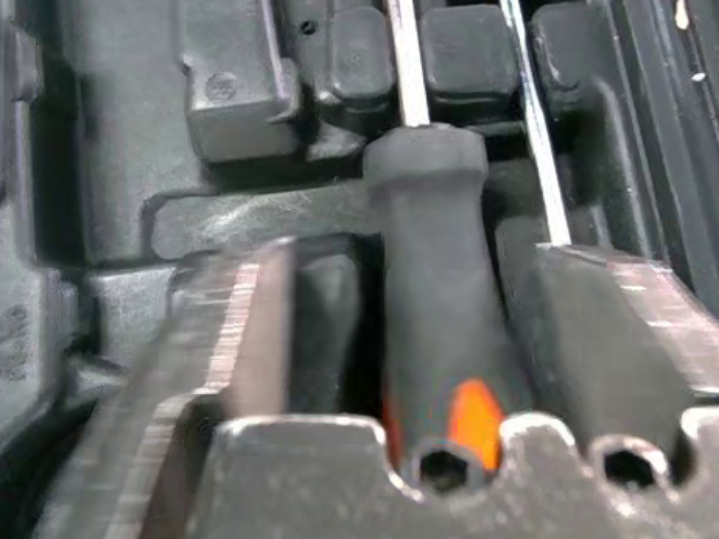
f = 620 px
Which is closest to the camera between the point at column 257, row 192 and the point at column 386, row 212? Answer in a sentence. For the point at column 257, row 192 versus the point at column 386, row 212, closer to the camera is the point at column 386, row 212.
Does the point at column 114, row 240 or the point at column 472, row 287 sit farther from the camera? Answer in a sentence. Of the point at column 114, row 240 and the point at column 472, row 287, the more distant from the viewpoint is the point at column 114, row 240.
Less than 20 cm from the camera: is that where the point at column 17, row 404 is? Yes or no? Yes
